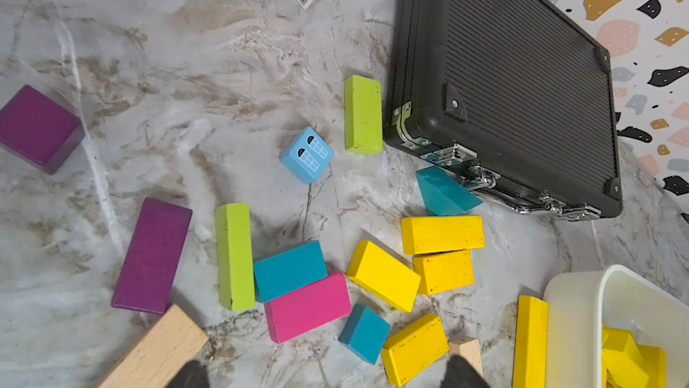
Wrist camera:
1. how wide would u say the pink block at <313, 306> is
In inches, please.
1.1
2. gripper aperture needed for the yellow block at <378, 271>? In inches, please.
1.3
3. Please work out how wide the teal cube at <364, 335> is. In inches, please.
1.3
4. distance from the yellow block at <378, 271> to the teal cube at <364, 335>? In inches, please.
1.8
